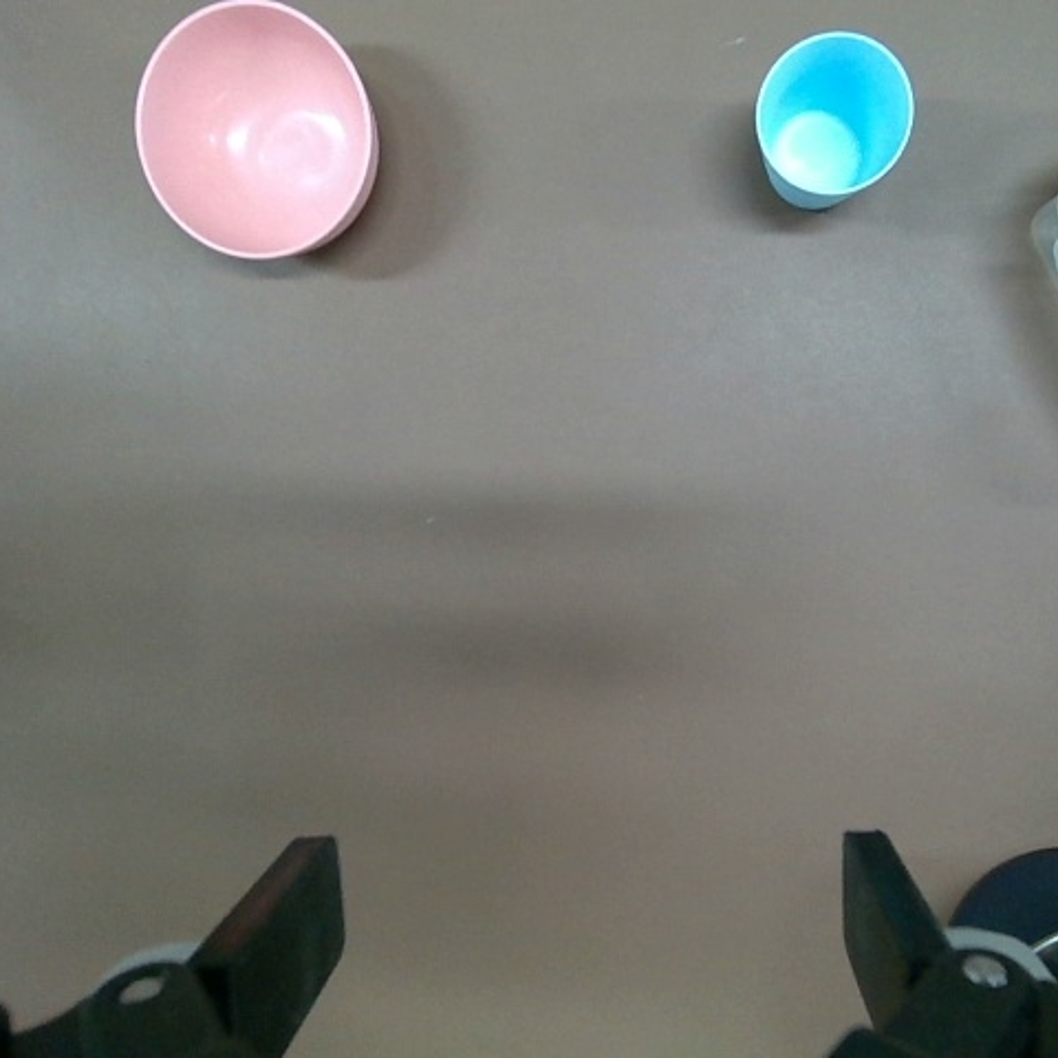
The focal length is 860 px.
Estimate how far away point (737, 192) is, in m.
0.500
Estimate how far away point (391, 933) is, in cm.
59.4
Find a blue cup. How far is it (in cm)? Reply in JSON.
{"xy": [834, 115], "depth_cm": 48.3}
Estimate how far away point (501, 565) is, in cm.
54.5
